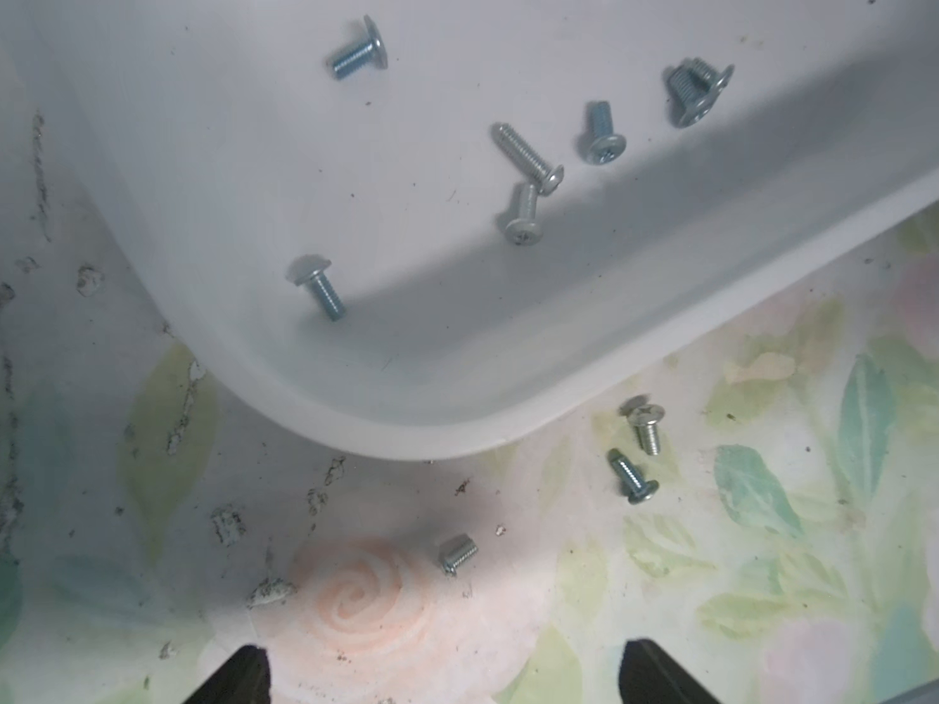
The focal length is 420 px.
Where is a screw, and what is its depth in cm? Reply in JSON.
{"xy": [546, 175], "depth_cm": 13.4}
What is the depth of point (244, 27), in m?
0.121
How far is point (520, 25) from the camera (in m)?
0.132
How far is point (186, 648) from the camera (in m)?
0.136
